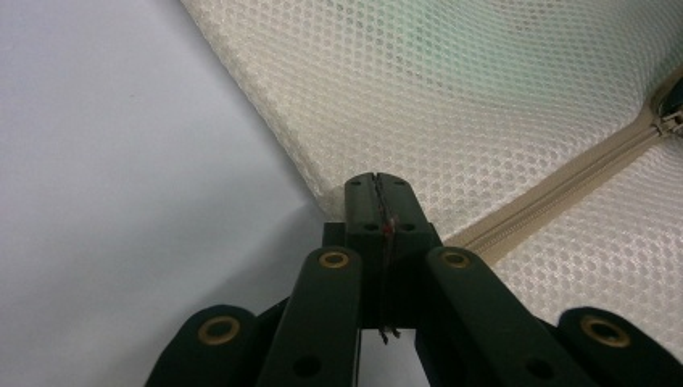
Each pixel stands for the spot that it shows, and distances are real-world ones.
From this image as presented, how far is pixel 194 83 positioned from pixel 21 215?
0.066m

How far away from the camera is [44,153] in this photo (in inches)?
4.22

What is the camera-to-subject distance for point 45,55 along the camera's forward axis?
0.121 meters

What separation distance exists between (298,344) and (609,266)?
0.104 meters

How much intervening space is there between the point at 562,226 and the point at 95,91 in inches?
6.35

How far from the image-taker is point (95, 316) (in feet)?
0.301

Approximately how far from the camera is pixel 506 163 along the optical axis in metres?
0.118

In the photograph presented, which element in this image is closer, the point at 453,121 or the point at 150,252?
the point at 150,252

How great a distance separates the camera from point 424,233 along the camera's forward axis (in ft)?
0.242

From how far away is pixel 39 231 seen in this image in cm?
9.8

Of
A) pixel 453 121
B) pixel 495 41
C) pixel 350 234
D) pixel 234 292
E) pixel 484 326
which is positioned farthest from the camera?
pixel 495 41

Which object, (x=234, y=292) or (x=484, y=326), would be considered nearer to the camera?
(x=484, y=326)

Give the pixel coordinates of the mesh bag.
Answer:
[484, 97]

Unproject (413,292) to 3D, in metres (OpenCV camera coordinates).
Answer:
(0.015, 0.021, 0.075)

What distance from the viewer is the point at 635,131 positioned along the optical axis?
0.447ft

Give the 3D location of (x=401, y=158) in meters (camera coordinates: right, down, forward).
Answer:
(0.020, -0.012, 0.118)

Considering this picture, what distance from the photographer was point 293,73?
13.3cm

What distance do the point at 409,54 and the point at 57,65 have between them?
0.130 meters
